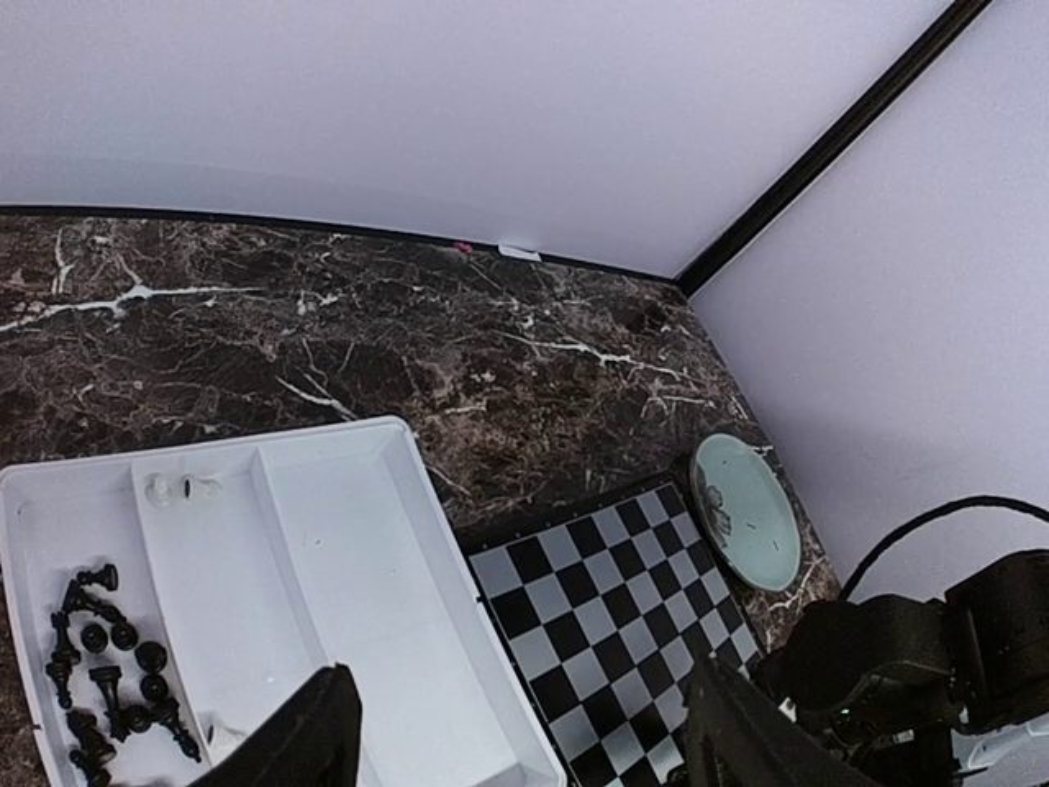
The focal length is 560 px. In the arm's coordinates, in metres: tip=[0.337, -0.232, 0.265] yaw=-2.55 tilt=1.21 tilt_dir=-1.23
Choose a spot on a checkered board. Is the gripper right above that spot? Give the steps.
Checkered board: pixel (607, 599)
Spot straight below the gripper: (281, 746)
Gap right in the image ≈ 0.227 m
Gap up in the image ≈ 0.134 m
Image right, in the arm's axes = (cos(yaw), sin(yaw)) = (cos(-2.55), sin(-2.55)) = (-0.830, -0.558)
Image up, in the arm's axes = (-sin(yaw), cos(yaw)) = (0.558, -0.830)
Move = gap right · image right + gap up · image up = 0.227 · (-0.830, -0.558) + 0.134 · (0.558, -0.830) = (-0.114, -0.238) m
Target = tip + move = (0.337, -0.232) + (-0.114, -0.238) = (0.223, -0.470) m
Distance to move = √((-0.114)² + (-0.238)²) = 0.264 m
Lined up (within 0.02 m)? 0.264 ≥ 0.02, so no
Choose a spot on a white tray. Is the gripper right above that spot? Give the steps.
White tray: pixel (318, 558)
Spot straight below the gripper: (281, 746)
Gap right in the image ≈ 0.007 m
Gap up in the image ≈ 0.121 m
Image right, in the arm's axes = (cos(yaw), sin(yaw)) = (cos(-2.55), sin(-2.55)) = (-0.830, -0.558)
Image up, in the arm's axes = (-sin(yaw), cos(yaw)) = (0.558, -0.830)
Move = gap right · image right + gap up · image up = 0.007 · (-0.830, -0.558) + 0.121 · (0.558, -0.830) = (0.062, -0.104) m
Target = tip + move = (0.337, -0.232) + (0.062, -0.104) = (0.399, -0.336) m
Distance to move = √(0.062² + (-0.104)²) = 0.121 m
Lined up (within 0.02 m)? 0.121 ≥ 0.02, so no
